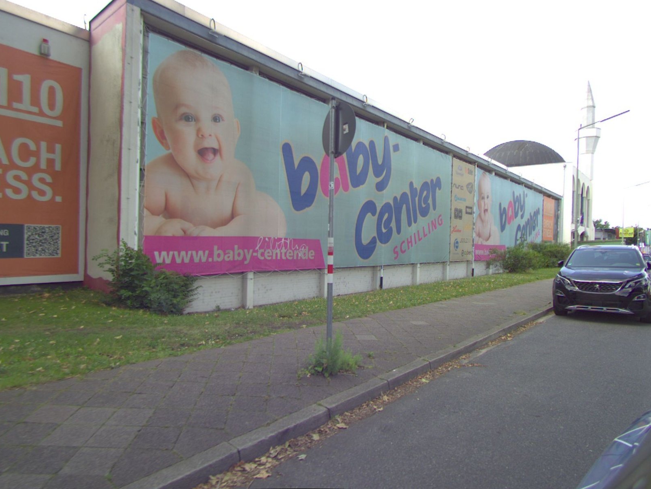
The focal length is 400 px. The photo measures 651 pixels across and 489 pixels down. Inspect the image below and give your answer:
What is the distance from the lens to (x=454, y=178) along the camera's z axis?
79.2ft

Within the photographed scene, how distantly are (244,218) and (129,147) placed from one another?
3964 mm

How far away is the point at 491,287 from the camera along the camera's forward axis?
13593mm

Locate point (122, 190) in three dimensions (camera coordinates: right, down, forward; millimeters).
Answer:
(-4699, -1211, 9088)

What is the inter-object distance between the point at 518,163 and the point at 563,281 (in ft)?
183

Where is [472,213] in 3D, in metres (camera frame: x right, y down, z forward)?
(9.41, -1.93, 26.43)

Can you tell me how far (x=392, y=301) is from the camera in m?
9.84

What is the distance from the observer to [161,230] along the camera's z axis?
10130 millimetres

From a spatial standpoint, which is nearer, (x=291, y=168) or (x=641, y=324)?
(x=641, y=324)

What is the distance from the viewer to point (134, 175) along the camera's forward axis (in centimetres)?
923

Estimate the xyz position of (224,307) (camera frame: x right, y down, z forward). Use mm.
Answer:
(-3058, 1812, 12045)

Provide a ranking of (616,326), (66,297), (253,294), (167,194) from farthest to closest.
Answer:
(253,294)
(167,194)
(66,297)
(616,326)

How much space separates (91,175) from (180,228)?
2.61 m

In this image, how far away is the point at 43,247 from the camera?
32.0ft

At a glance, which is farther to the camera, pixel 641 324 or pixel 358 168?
pixel 358 168

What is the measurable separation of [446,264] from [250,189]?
15293mm

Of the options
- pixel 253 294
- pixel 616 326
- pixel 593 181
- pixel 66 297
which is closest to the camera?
pixel 616 326

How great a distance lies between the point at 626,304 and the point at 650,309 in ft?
9.64

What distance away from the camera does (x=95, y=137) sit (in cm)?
1007

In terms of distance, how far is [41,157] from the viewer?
31.7 feet

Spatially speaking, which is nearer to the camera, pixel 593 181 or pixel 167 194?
pixel 167 194

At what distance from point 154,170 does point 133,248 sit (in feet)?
6.55

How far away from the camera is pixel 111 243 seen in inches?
367
